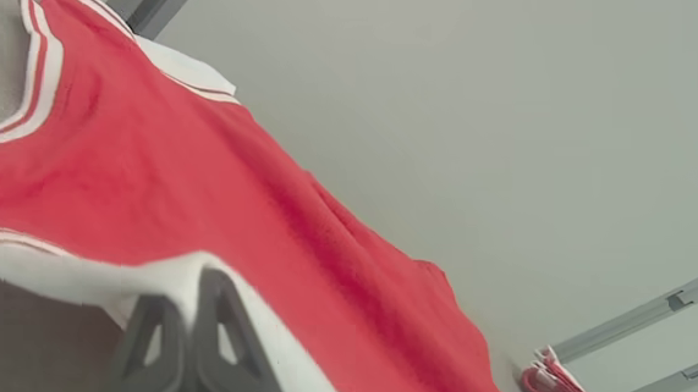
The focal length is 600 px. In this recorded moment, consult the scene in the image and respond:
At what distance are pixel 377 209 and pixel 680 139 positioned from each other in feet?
1.381

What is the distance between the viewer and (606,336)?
49.69 inches

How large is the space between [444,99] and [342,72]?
0.467 feet

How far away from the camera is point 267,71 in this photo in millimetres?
758

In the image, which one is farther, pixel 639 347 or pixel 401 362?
pixel 639 347

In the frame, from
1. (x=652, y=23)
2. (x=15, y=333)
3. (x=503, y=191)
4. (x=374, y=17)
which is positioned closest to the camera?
(x=15, y=333)

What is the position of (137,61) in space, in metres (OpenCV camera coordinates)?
(-0.116, -0.076, 0.325)

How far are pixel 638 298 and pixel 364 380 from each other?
3.325 feet

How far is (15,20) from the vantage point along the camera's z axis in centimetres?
28.9

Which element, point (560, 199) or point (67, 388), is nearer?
point (67, 388)

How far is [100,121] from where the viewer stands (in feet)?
0.832

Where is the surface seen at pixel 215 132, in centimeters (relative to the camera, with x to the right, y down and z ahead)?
(-7.7, -3.7, 35.1)

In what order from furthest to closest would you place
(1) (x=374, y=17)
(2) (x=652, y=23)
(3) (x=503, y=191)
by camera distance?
(3) (x=503, y=191), (2) (x=652, y=23), (1) (x=374, y=17)

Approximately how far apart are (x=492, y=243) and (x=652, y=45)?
1.167 ft

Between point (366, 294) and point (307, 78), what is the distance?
0.465 meters

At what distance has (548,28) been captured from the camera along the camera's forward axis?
80.2 centimetres

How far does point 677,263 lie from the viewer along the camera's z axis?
3.796 ft

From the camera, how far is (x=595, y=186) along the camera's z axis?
100.0cm

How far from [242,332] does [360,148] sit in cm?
78.3

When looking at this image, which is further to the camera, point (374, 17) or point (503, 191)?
point (503, 191)

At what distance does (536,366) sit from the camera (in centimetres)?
58.7

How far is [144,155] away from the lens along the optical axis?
0.267 metres

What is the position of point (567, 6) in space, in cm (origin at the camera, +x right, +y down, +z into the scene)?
(24.7, -22.0, 78.7)
